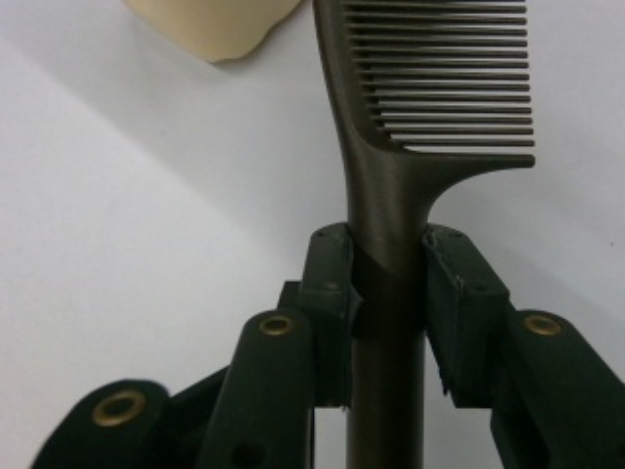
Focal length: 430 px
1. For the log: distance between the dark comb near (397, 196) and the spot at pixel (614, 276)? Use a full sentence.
The distance of the dark comb near (397, 196) from the spot at pixel (614, 276) is about 11.4 centimeters.
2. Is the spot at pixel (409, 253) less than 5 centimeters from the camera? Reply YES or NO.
NO.
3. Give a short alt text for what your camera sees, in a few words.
Robot gripper around a dark comb's handle
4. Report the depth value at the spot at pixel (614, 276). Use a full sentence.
In this image, the depth of the spot at pixel (614, 276) is roughly 14.3 centimeters.
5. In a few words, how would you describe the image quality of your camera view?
Slightly soft and grainy
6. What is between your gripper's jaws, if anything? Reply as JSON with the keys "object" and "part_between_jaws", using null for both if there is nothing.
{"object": "dark comb", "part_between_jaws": "handle"}
